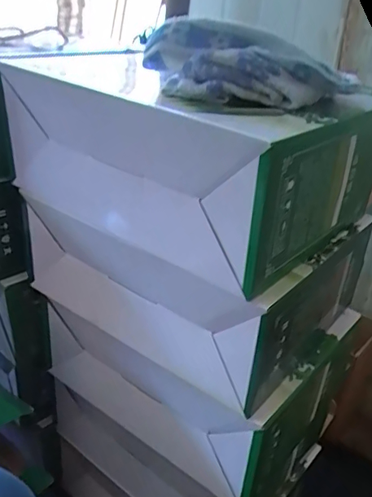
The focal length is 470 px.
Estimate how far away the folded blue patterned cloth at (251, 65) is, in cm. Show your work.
Edge pixels: (144, 50), (359, 87)
Real size ≈ 21.2 cm
Apparent size = √((359 − 144)² + (87 − 50)²) = 218 px
Distance from the camera = focal length × real size / apparent size = 470 × 21.2 / 218 = 45.7 cm
